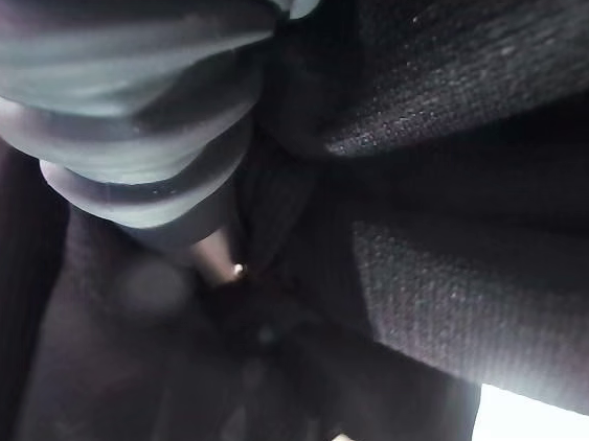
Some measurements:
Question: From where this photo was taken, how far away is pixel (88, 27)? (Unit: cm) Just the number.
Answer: 4.0

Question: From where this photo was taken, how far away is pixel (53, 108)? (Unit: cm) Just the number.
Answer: 5.2

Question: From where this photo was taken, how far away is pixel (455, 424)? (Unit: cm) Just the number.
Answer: 8.6

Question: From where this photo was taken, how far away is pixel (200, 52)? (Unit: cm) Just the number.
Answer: 4.7

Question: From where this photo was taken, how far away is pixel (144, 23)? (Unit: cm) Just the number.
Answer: 4.1

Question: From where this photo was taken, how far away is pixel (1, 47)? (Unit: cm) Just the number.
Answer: 4.2

